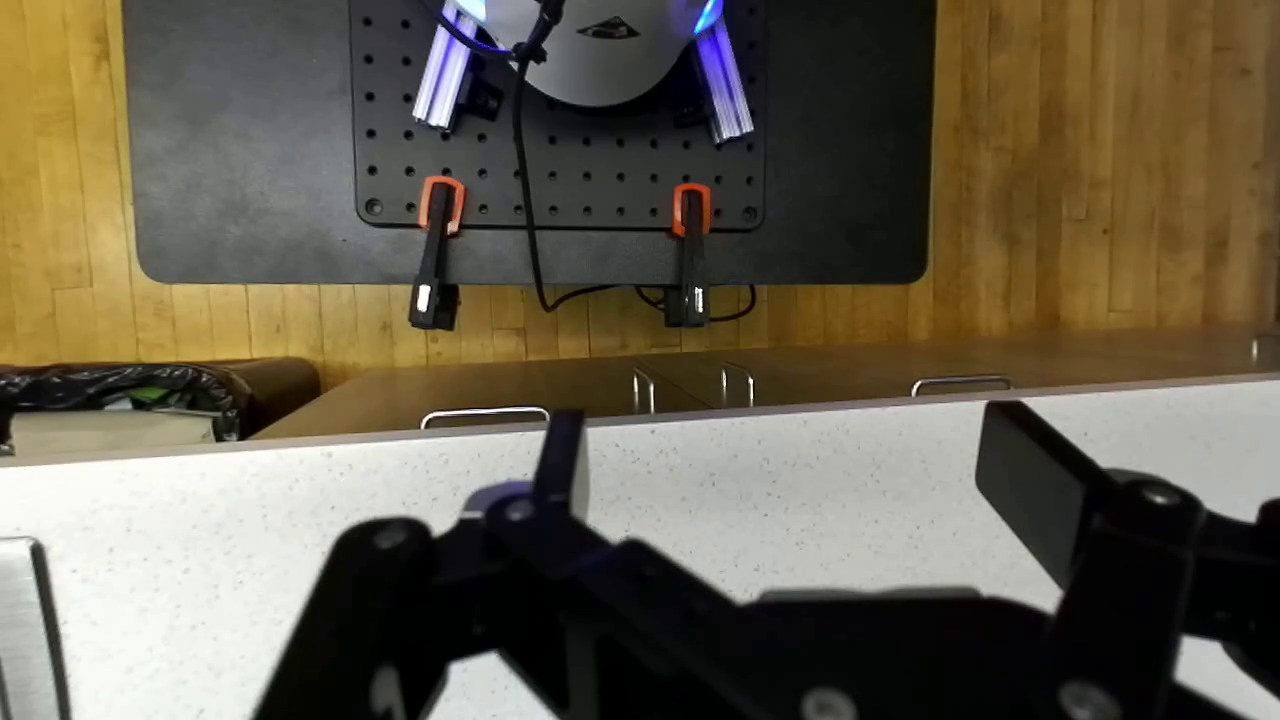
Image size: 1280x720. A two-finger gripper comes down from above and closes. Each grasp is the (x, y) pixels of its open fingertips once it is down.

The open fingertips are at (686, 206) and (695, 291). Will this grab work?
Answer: No

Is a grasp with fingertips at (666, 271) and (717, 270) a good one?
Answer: Yes

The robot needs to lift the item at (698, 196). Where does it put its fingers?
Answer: [[667, 255], [715, 257]]

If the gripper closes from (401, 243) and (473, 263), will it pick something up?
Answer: Yes

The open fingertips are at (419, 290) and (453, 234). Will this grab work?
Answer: No

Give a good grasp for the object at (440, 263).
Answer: [[412, 250], [462, 254]]

